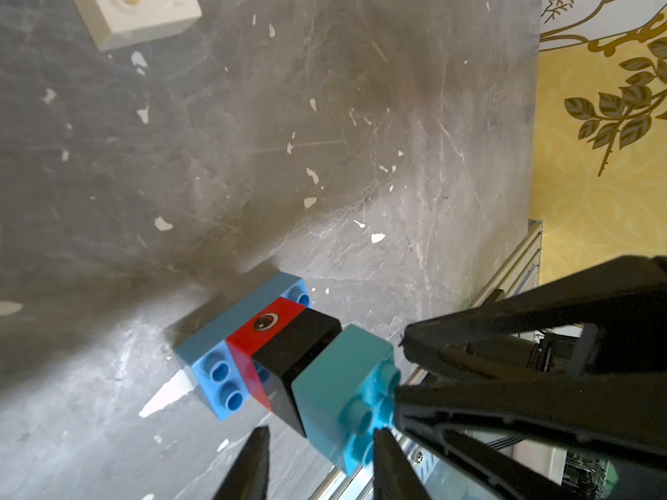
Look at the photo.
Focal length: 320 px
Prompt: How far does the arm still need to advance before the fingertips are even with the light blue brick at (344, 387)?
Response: About 0.4 in.

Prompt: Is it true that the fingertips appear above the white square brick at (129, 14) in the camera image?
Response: No.

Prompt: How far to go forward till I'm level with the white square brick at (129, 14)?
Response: 2.2 in ahead.

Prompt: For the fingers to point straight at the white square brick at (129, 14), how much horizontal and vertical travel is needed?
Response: Needs 2.2 in to the left and 4.2 in up to point at the white square brick at (129, 14).

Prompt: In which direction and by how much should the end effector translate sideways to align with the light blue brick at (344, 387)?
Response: Best guess: 0.3 in to the right.

